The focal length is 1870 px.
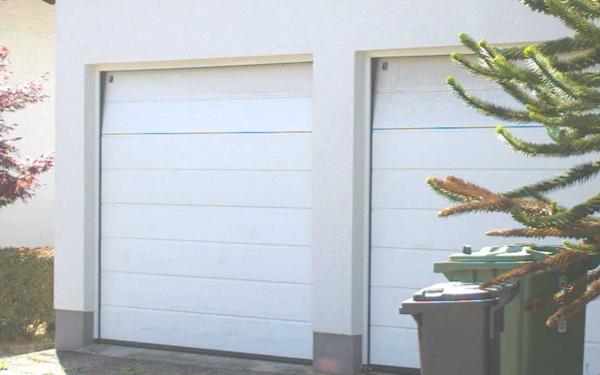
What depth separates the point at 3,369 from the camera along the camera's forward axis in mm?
13763

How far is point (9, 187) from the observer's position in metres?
17.5

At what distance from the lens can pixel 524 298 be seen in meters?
8.61

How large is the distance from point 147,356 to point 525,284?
6.10m

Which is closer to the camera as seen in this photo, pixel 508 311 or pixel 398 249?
pixel 508 311

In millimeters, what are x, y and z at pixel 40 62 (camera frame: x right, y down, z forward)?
(-3048, -1460, 21930)

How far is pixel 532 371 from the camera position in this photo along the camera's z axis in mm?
9159

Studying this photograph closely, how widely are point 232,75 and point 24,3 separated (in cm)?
870

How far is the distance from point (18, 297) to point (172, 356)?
3.48 metres

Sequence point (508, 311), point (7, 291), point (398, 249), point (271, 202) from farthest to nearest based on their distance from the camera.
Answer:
1. point (7, 291)
2. point (271, 202)
3. point (398, 249)
4. point (508, 311)

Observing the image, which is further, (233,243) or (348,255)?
(233,243)

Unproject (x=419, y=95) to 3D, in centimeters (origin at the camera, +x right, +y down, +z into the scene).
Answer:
(79, -60, 1242)

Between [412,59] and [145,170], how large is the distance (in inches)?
106

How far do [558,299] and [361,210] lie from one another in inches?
140

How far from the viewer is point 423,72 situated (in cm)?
1244

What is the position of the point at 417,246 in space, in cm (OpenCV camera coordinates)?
(78, 39, 1237)

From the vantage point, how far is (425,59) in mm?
12327

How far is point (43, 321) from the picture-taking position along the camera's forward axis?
56.7ft

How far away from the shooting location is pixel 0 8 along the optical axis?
21485 mm

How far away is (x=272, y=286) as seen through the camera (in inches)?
523

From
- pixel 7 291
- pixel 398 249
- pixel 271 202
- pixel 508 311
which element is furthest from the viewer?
pixel 7 291

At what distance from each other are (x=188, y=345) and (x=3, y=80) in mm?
8482

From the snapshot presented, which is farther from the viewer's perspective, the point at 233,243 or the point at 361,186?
the point at 233,243
